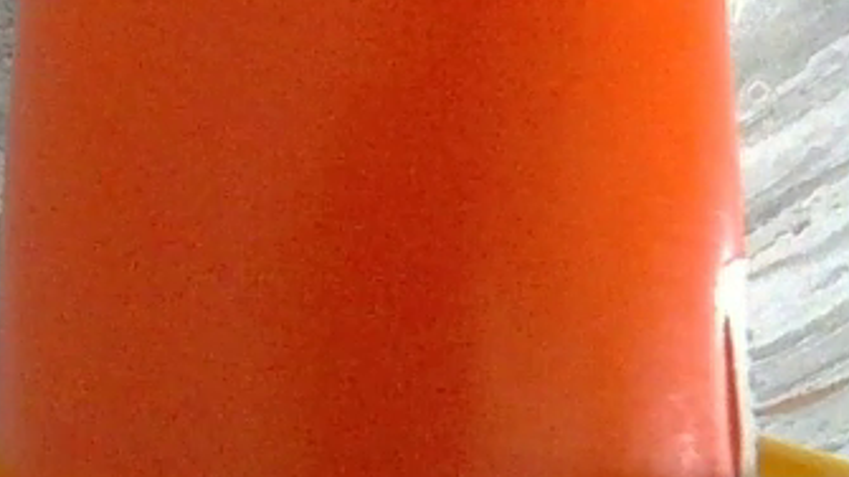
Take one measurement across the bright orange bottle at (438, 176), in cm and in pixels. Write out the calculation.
Real size ≈ 5.1 cm
Edges: (6, 176), (738, 176)
Apparent size = 738 - 6 = 732 px
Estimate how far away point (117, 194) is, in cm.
6.2
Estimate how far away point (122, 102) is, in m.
0.06
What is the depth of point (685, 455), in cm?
6.1
